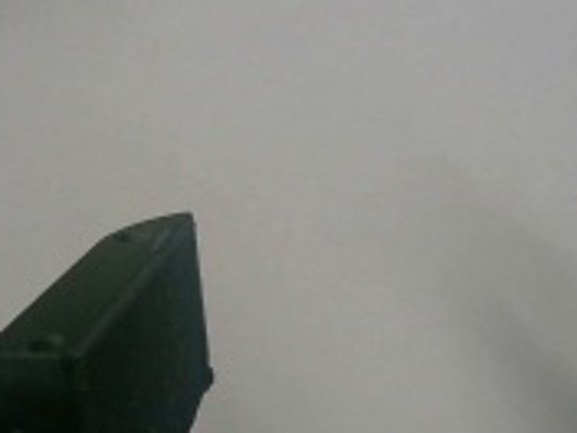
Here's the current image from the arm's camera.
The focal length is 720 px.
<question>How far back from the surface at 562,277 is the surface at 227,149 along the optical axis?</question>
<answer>approximately 0.060 meters</answer>
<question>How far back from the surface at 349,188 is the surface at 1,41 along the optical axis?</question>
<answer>approximately 0.094 meters</answer>
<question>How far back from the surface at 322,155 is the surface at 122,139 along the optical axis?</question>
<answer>approximately 0.034 meters</answer>
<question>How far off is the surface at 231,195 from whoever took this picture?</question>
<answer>approximately 0.212 meters</answer>
